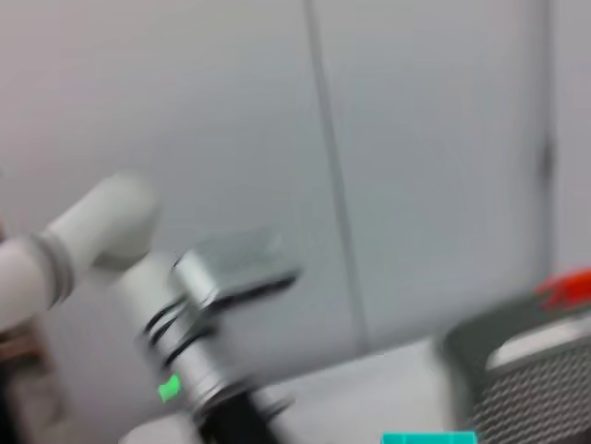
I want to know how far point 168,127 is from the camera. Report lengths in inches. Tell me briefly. 25.3 in or so.
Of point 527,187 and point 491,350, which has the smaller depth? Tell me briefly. That would be point 491,350.
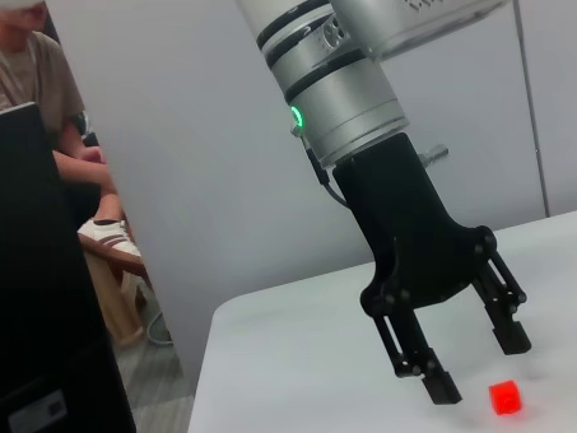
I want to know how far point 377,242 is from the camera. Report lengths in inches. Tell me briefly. 16.4 in or so.
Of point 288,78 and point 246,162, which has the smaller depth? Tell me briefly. That would be point 288,78.
